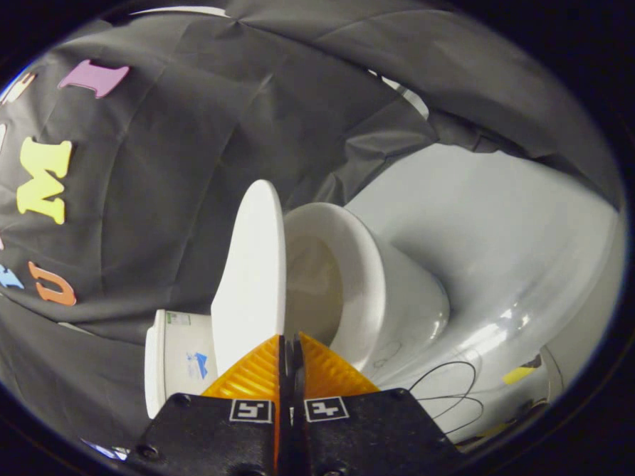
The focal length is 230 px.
does the spot at (x=206, y=383) sit further than 200 millimetres away from the lens yes
Tell me the distance from the viewpoint to the tank at pixel (x=179, y=356). Roughly is fine. Write numbers in words. three hundred ninety-one millimetres
Which is farther from the spot the photo was taken from, the spot at (x=148, y=369) or the spot at (x=233, y=184)? the spot at (x=233, y=184)
Quick one: depth of the spot at (x=146, y=167)? Roughly is fine. Write numbers in words. six hundred thirty-five millimetres
Between the spot at (x=176, y=323) and the spot at (x=345, y=143), how much farther out is the latter? Roughly is fine. Write numbers in words. four hundred thirty-seven millimetres
What distance separates the spot at (x=107, y=326) from the camera? Roughly is fine. Write numbers in words. eight hundred seventy-four millimetres
How far are the spot at (x=176, y=323) and the spot at (x=233, y=184) from each other? Roughly is fine. Write numbers in words. six hundred forty-two millimetres
